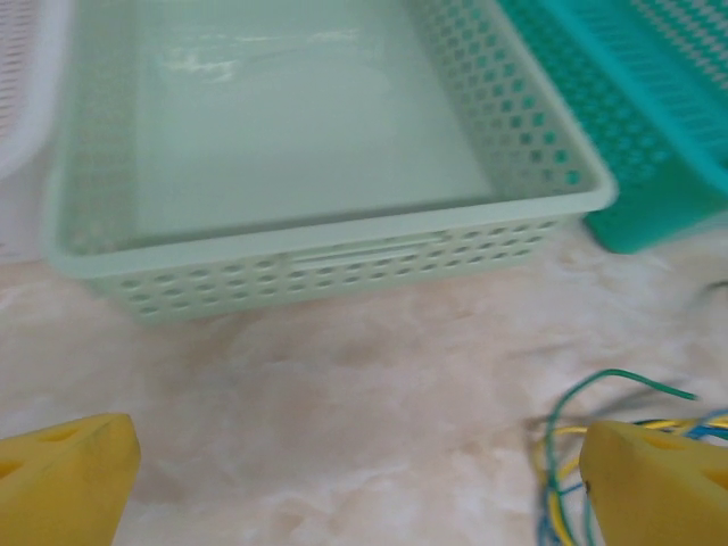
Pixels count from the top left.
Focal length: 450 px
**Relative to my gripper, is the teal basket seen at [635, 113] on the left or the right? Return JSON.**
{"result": "right"}

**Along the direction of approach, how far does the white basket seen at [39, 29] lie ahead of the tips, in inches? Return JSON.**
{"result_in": 6.0}

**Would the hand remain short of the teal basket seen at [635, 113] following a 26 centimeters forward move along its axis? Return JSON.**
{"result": false}

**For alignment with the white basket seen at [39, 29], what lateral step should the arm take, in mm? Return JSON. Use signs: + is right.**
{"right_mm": -141}

